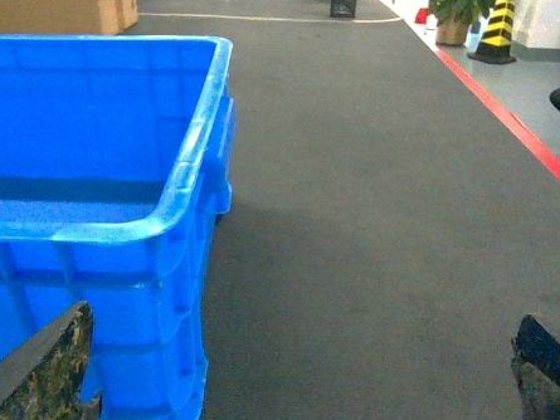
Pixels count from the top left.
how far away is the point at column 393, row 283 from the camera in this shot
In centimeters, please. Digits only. 44.6
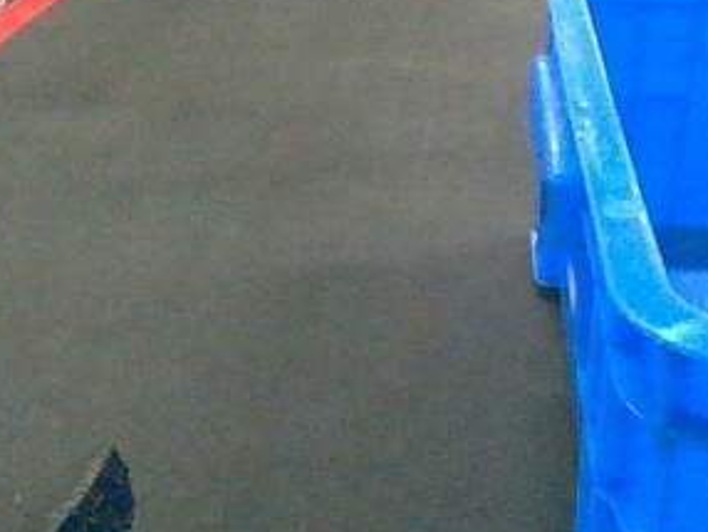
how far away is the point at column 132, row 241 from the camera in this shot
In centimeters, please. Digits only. 58.7
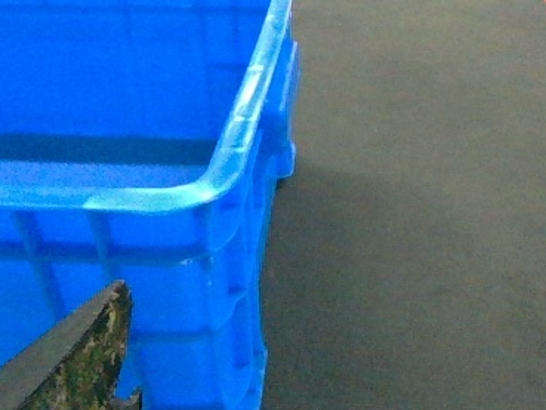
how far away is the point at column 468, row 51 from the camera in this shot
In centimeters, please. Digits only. 79.5
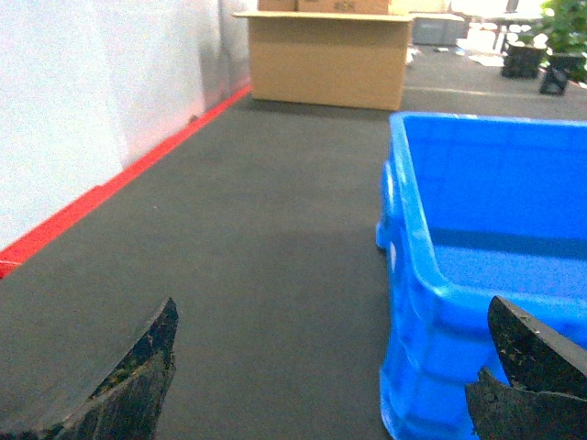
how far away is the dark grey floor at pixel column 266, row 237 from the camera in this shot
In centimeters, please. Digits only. 52.6
